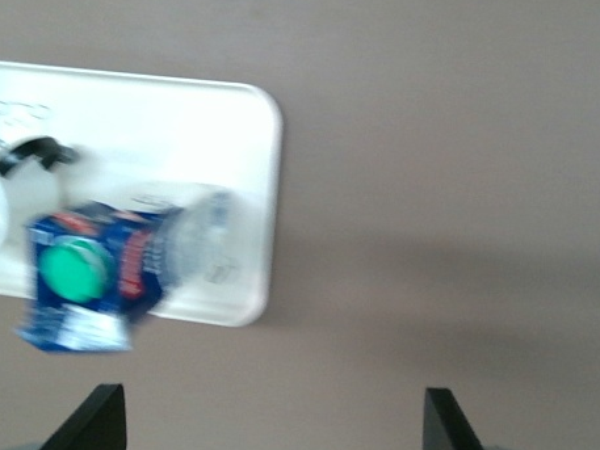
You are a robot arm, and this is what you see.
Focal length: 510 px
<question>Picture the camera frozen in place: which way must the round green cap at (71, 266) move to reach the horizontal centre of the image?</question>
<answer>right</answer>
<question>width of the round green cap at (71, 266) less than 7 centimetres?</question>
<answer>yes</answer>
